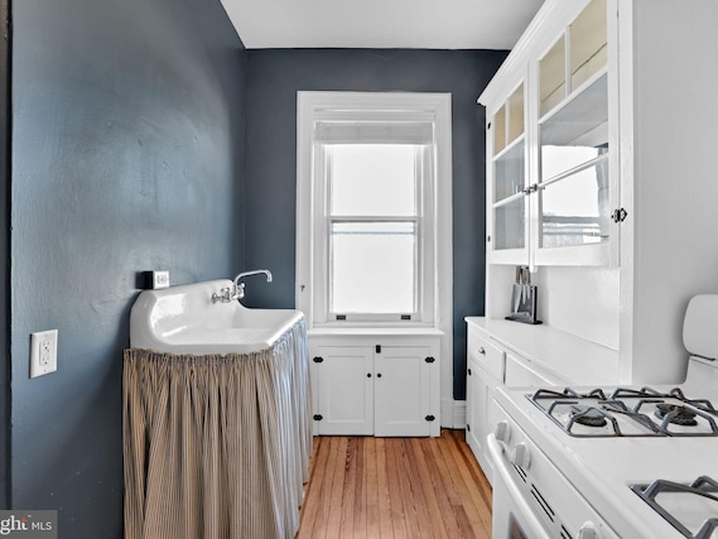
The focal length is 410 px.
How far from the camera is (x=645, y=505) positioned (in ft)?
1.89

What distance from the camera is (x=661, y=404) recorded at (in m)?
1.00

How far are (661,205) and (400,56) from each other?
7.39ft

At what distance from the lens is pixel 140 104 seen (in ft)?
5.26

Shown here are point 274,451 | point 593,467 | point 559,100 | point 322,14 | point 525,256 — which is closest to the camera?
point 593,467

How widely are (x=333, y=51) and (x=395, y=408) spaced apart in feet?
8.34

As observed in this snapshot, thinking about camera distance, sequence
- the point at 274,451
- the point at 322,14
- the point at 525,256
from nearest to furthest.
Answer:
the point at 274,451 < the point at 525,256 < the point at 322,14

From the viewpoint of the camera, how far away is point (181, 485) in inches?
57.5

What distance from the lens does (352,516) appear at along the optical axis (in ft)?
6.27

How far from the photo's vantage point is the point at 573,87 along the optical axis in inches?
64.7

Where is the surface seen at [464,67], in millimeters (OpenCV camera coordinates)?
(768, -1457, 2921)

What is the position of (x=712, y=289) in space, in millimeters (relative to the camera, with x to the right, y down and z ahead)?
(1099, 63, 1229)

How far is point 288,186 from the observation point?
298 centimetres

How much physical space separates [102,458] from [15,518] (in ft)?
1.11

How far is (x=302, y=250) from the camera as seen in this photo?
296cm

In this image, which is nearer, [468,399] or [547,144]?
[547,144]

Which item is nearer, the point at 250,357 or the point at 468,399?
the point at 250,357

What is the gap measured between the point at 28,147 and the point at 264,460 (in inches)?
46.6

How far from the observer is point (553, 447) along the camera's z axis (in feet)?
2.61

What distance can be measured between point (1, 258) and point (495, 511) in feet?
4.59

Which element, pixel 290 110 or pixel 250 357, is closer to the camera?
pixel 250 357

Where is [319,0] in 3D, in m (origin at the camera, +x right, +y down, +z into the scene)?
(-0.23, -1.57, 2.39)

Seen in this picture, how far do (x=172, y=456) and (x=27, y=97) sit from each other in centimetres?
118
